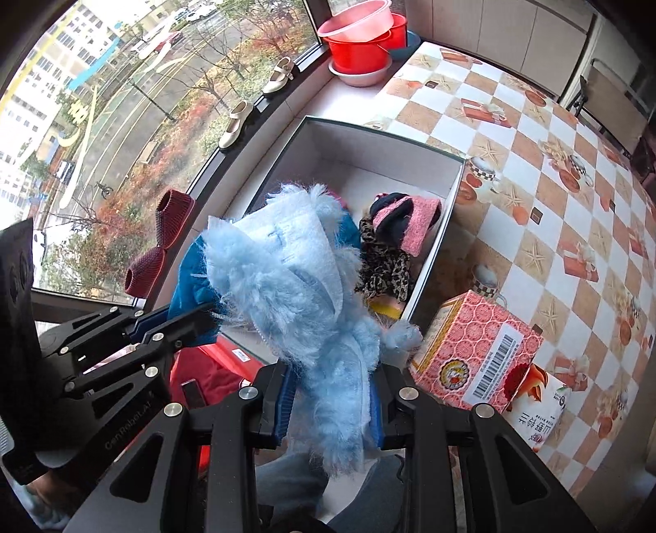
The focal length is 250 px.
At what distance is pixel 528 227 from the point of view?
0.929ft

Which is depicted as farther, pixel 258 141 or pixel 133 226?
pixel 133 226

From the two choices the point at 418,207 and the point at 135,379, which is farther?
the point at 418,207

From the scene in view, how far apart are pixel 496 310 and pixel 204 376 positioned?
0.716 metres

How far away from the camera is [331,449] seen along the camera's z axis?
8.5 cm

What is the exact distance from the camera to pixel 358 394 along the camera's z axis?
8.7cm

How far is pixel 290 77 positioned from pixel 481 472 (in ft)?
4.337

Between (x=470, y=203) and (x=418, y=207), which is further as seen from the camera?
(x=470, y=203)

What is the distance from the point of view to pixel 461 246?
0.999 ft

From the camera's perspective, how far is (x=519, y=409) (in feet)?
0.640

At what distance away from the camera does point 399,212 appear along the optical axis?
0.802ft

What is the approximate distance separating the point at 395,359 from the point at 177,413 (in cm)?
8.9

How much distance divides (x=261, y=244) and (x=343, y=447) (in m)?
0.086

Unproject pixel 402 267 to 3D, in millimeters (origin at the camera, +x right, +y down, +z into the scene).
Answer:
(80, -14, 275)

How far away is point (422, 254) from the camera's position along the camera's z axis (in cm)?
29.5

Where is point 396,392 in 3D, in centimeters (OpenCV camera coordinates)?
(2.3, 3.8, 7.9)

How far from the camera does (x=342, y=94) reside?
1.058 metres

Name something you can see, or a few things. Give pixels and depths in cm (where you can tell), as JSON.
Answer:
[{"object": "printed packet", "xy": [537, 406]}, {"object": "red carton", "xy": [476, 349], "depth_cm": 15.0}, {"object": "box", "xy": [369, 144], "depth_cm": 28.1}, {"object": "fluffy light blue cloth", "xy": [295, 287], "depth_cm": 8.8}, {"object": "checkered table", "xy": [554, 164]}]
